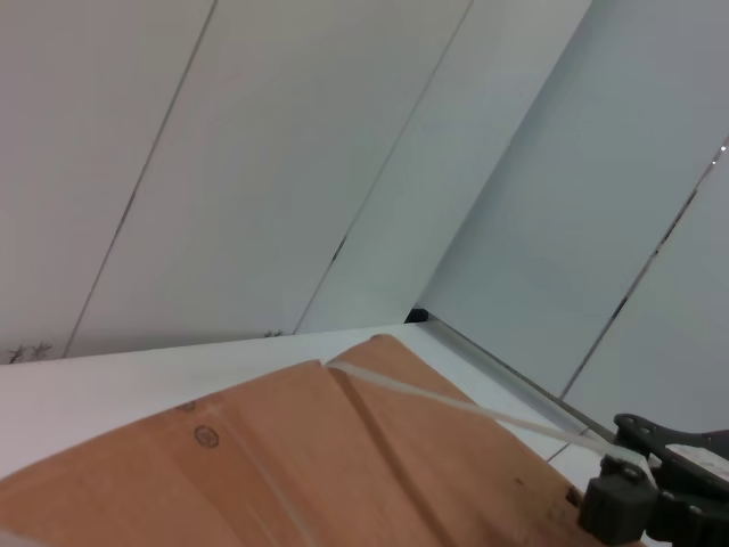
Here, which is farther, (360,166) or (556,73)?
(556,73)

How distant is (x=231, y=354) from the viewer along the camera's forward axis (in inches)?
36.20

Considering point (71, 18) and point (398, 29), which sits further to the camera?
point (398, 29)

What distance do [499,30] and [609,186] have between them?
365 millimetres

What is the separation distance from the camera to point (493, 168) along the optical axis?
129.3cm

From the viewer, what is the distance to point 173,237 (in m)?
0.773

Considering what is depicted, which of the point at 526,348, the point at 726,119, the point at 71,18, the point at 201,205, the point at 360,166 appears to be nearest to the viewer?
the point at 71,18

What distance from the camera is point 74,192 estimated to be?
0.649m

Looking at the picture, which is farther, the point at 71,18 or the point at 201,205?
the point at 201,205

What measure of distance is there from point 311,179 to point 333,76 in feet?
0.447

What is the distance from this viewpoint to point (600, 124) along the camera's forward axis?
1.221 meters

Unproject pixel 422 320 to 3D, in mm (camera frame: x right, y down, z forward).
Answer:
(139, 95, 1478)

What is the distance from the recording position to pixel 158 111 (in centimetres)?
66.6

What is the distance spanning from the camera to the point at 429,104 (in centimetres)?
99.1

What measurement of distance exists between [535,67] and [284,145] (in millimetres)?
572

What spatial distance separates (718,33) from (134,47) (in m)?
0.941

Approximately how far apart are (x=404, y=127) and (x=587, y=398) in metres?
0.613

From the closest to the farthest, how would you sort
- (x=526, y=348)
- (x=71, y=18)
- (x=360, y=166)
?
(x=71, y=18), (x=360, y=166), (x=526, y=348)

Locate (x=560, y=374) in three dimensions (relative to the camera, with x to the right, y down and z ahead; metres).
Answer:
(0.373, 0.179, 1.273)

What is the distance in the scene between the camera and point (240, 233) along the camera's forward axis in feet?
2.786

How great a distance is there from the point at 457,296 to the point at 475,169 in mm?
279

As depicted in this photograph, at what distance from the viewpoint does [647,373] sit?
1.187m

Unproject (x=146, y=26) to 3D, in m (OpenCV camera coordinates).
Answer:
(-0.183, -0.218, 0.610)
